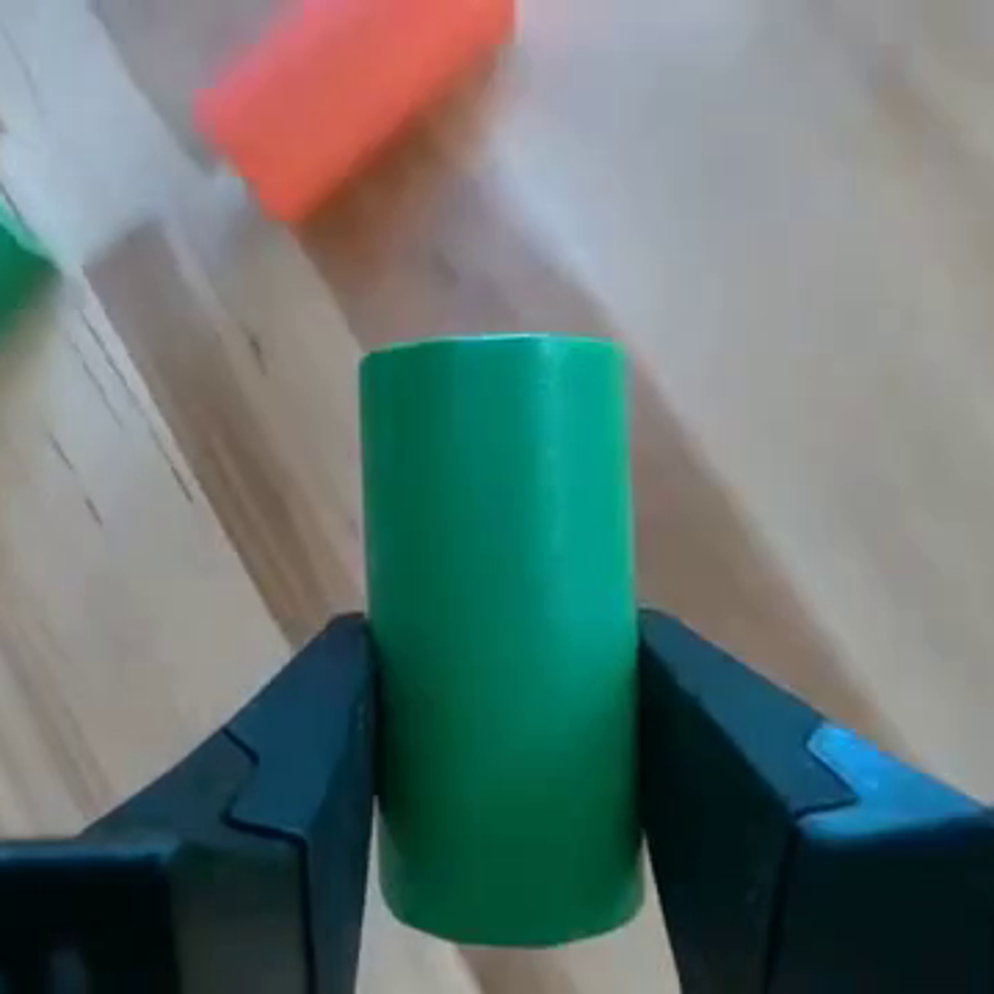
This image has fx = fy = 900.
the green cylinder at (492,412) span (cm): 6.1
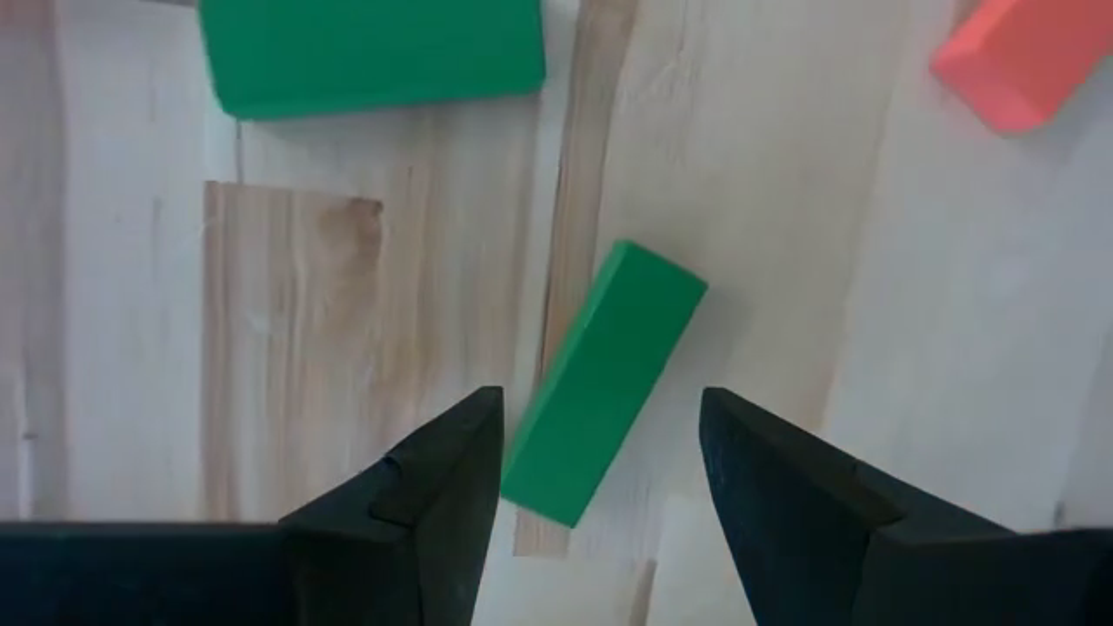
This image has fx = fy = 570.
the green block at (647,293) span (cm): 7.5
